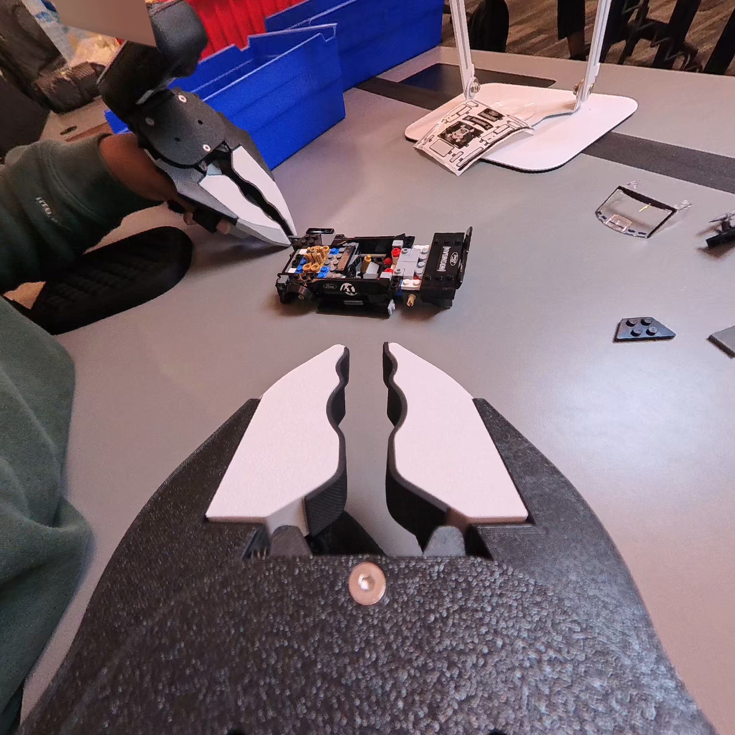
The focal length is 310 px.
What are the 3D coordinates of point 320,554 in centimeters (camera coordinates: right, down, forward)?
(-2.3, 9.3, 15.2)

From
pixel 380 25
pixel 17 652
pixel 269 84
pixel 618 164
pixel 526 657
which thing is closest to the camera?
pixel 526 657

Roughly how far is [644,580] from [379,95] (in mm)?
693

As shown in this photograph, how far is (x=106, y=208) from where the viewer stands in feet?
1.062

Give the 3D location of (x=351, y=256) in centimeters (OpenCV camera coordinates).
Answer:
(-1.3, -9.3, 25.9)

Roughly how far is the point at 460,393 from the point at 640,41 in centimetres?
325.5

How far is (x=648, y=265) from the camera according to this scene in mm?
222

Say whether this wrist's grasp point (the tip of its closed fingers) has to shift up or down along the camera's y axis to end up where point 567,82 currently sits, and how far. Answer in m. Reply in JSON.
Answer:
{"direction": "up", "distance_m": 0.367}

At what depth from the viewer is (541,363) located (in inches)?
7.82

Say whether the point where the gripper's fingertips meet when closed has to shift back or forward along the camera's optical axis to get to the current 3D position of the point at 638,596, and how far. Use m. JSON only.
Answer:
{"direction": "back", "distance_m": 0.093}

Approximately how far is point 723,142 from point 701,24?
10.620 feet

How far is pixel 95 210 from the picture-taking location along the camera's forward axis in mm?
322

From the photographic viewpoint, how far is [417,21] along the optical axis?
561mm

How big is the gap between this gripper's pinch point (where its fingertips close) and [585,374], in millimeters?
141

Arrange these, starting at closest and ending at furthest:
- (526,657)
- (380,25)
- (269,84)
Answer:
(526,657)
(269,84)
(380,25)

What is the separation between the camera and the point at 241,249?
353 mm

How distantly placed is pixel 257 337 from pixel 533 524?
0.820 ft

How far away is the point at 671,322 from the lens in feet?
0.639

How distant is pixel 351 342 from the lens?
242 mm

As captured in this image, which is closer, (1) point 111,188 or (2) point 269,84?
(1) point 111,188

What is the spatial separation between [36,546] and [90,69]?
106.6 centimetres

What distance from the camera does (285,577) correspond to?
50 millimetres

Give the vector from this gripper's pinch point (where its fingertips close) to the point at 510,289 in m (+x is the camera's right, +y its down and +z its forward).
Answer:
(0.110, -0.052, 0.093)

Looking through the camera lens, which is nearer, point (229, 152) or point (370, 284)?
point (370, 284)

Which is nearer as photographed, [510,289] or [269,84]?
[510,289]

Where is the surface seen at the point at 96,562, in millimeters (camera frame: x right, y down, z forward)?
(-166, 120, 189)

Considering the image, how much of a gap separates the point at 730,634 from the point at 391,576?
0.555 feet
